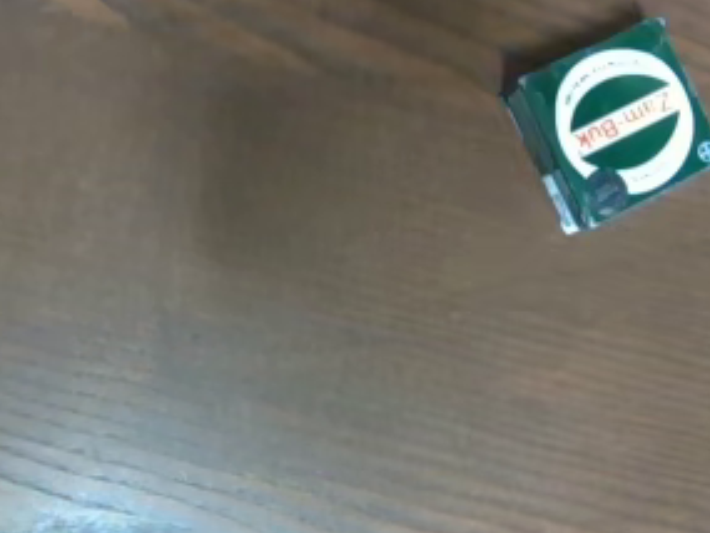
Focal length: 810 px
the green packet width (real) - 6.5 centimeters
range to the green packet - 30.6 centimeters
